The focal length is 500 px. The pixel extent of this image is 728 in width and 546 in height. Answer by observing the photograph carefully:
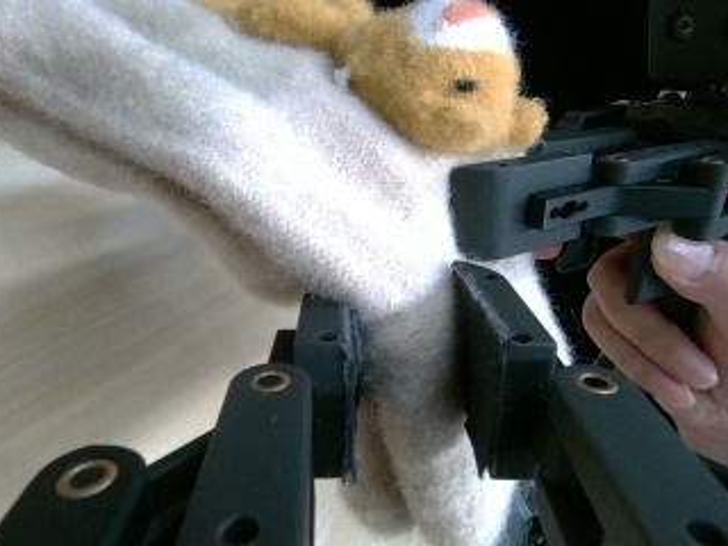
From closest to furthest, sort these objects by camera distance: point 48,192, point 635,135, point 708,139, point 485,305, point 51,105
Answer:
point 485,305 → point 51,105 → point 708,139 → point 635,135 → point 48,192

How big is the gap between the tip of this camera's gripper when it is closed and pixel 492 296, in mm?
31

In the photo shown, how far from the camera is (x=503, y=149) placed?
13.1 cm

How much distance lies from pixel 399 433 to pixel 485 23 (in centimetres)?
9.1

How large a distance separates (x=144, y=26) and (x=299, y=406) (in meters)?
0.092

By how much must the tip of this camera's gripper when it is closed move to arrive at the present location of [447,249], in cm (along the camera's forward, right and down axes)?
(0.5, 1.1, -1.3)

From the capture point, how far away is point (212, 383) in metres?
0.215

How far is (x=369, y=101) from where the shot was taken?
117 mm

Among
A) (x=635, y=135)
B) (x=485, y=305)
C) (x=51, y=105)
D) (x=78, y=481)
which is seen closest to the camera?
(x=78, y=481)

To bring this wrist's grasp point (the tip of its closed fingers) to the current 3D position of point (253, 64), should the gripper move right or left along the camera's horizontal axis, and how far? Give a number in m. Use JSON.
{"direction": "left", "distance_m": 0.034}

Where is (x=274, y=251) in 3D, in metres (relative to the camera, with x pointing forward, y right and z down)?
(0.089, -0.016, -0.004)

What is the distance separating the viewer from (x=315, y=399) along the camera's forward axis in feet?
0.250

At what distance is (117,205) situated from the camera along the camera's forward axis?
21.6cm

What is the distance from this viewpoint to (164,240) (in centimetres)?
22.7

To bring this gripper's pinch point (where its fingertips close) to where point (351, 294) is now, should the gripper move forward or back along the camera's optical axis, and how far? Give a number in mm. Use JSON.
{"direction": "back", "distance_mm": 25}

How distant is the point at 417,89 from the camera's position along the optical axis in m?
0.113

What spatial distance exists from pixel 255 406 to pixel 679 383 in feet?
0.636

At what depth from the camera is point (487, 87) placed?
0.115 meters

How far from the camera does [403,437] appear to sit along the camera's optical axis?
0.092 meters

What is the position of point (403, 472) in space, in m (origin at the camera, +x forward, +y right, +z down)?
(0.095, 0.008, 0.038)

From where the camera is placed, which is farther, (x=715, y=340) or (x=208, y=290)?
(x=208, y=290)

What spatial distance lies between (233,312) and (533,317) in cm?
18.3

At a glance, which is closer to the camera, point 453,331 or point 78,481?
point 78,481

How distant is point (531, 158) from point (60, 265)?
0.173 m

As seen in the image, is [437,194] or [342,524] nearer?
[437,194]

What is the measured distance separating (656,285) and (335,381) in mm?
145

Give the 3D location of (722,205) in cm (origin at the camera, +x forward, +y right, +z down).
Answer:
(13.3, 9.7, -1.8)
